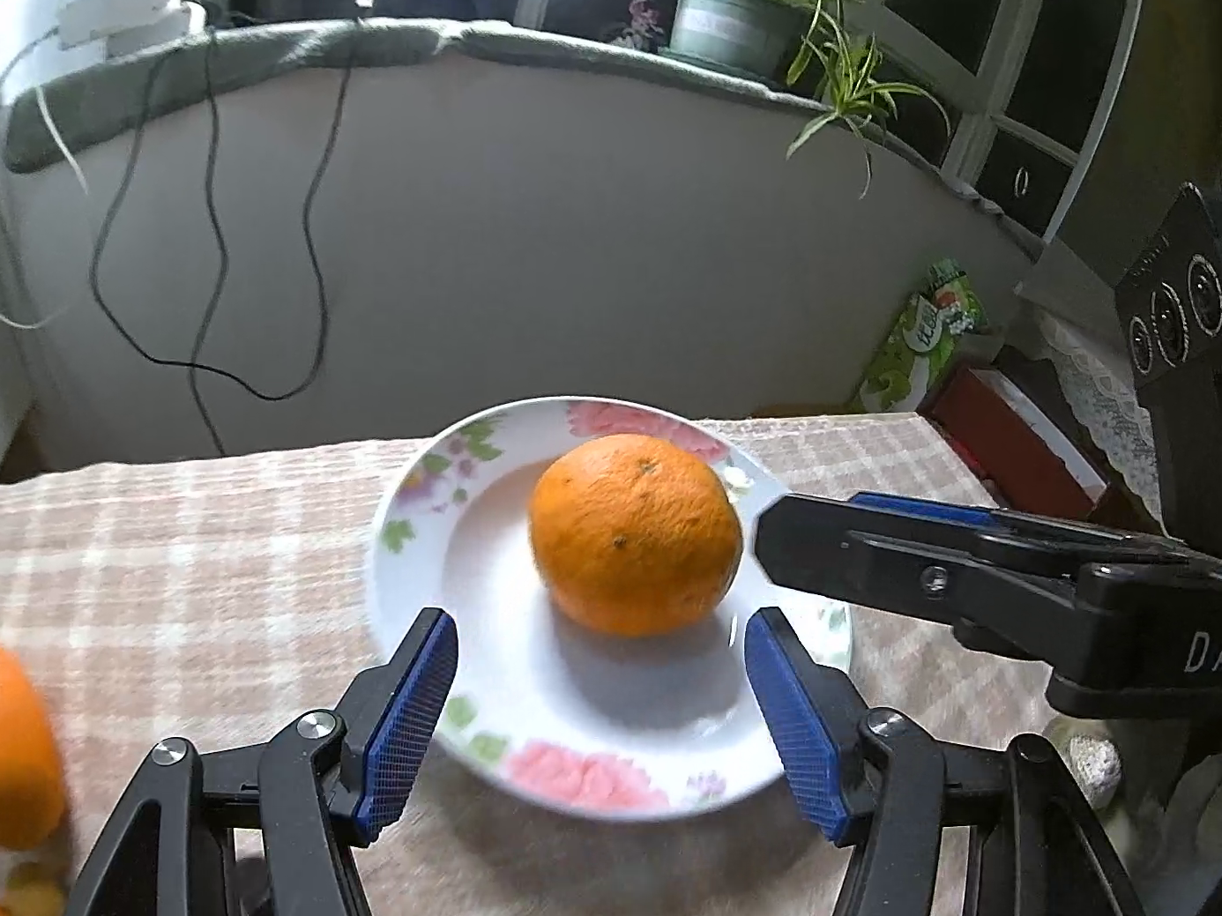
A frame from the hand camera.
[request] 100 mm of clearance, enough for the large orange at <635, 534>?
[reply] yes
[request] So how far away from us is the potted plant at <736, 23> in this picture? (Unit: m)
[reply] About 0.409 m.
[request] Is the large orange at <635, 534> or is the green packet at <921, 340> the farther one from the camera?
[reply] The green packet is more distant.
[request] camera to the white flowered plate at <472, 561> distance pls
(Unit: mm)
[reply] Around 196 mm.
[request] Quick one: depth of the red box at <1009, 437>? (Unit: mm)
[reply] 645 mm.
